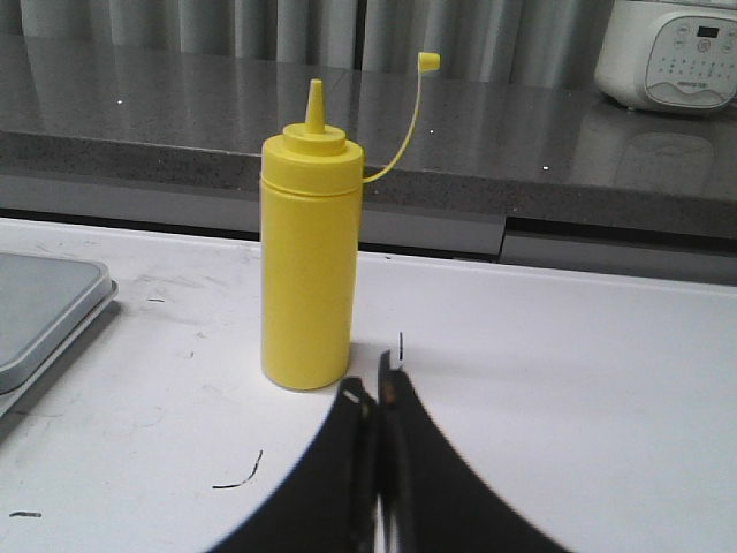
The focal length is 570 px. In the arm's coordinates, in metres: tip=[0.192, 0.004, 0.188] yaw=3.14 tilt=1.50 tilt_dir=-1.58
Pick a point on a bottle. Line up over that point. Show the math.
Bottle: at (309, 277)
Where the gripper would land: below the picture
Error right in the picture ≈ -0.035 m
Error up in the picture ≈ 0.221 m
Picture right, in the arm's axes = (cos(yaw), sin(yaw)) = (cos(3.14), sin(3.14)) = (-1.000, 0.002)
Picture up, in the arm's axes = (-sin(yaw), cos(yaw)) = (-0.002, -1.000)
Move = error right × picture right + error up × picture up = -0.035 × (-1.000, 0.002) + 0.221 × (-0.002, -1.000) = (0.035, -0.221) m
New position = tip + move = (0.192, 0.004) + (0.035, -0.221) = (0.227, -0.217) m
Length of the move = √(0.035² + (-0.221)²) = 0.224 m
Lined up to begin with (within 0.02 m)? 0.224 ≥ 0.02, so no
